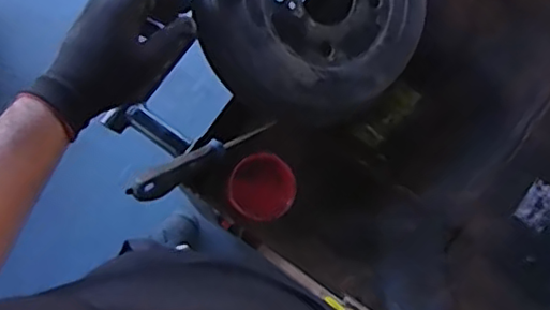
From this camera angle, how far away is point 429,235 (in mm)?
696

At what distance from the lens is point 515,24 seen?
739 millimetres

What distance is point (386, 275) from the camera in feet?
2.24

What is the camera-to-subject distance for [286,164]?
2.178 feet

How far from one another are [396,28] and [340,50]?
6.6 centimetres

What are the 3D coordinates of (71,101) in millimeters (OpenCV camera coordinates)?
(-170, -45, 553)

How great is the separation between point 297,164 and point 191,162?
11.7cm

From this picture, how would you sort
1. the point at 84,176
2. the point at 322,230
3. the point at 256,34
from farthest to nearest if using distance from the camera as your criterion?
the point at 84,176 > the point at 322,230 > the point at 256,34

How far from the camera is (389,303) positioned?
26.46 inches

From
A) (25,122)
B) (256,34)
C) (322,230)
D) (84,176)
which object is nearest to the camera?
(25,122)

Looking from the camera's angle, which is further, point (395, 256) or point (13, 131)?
point (395, 256)

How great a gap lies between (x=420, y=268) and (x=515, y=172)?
149mm

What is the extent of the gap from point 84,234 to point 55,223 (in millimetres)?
60

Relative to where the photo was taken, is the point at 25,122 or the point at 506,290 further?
the point at 506,290

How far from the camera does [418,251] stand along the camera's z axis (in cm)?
69.3

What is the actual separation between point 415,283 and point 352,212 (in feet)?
0.32

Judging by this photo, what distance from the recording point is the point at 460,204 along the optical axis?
70.2 cm

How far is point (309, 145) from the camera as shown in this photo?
0.70 meters

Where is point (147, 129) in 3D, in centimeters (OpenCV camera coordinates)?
(-13.3, -2.7, 68.6)

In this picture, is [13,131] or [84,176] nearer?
[13,131]

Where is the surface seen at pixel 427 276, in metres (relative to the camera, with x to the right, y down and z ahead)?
(0.161, 0.128, 0.686)

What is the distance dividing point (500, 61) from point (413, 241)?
0.737 feet

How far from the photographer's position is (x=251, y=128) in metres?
0.68
